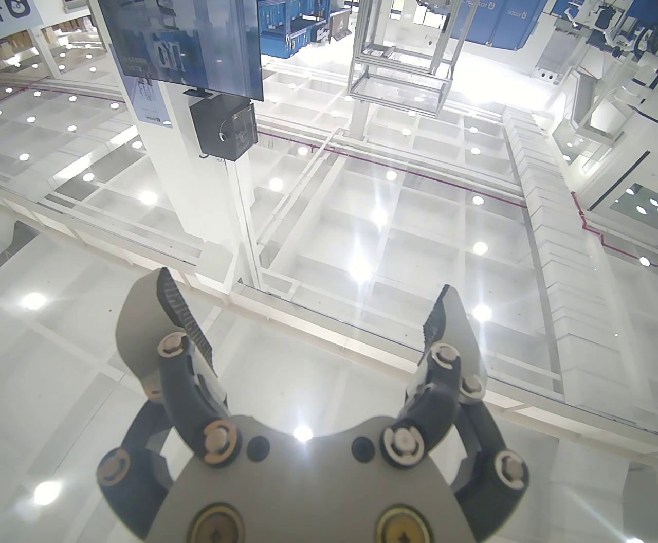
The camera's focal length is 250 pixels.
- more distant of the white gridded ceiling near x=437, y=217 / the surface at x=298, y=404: the white gridded ceiling near x=437, y=217
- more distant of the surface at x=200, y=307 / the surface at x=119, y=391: the surface at x=200, y=307
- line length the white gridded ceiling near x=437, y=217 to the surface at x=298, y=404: 3.50 m
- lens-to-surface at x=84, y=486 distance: 2.22 m
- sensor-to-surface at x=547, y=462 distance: 2.46 m
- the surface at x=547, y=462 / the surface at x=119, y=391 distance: 4.96 m
